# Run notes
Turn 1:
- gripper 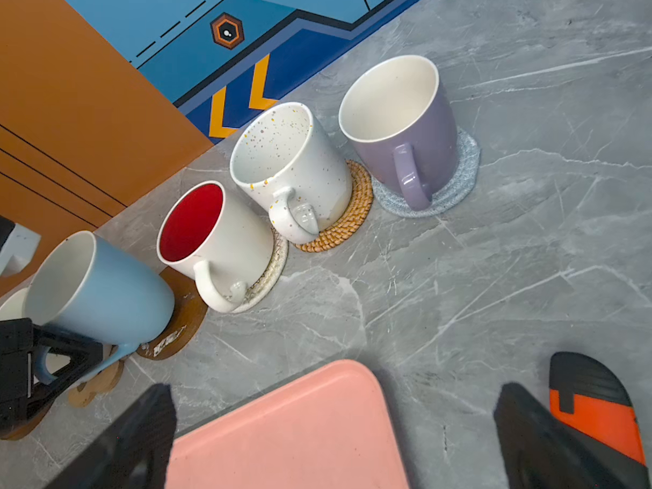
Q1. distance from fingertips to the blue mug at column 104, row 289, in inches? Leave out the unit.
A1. 12.0

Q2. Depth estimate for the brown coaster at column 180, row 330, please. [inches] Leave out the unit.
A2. 15.0

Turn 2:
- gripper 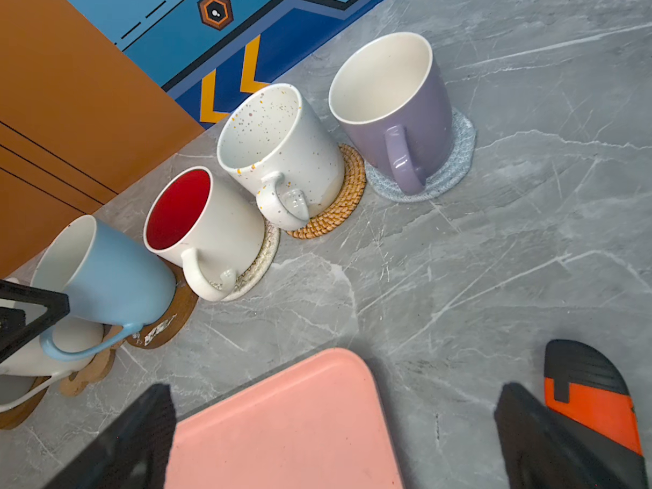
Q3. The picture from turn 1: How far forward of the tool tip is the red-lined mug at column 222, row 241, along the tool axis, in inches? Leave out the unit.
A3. 8.3

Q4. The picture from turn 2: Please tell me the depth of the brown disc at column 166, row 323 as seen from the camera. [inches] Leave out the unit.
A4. 14.8

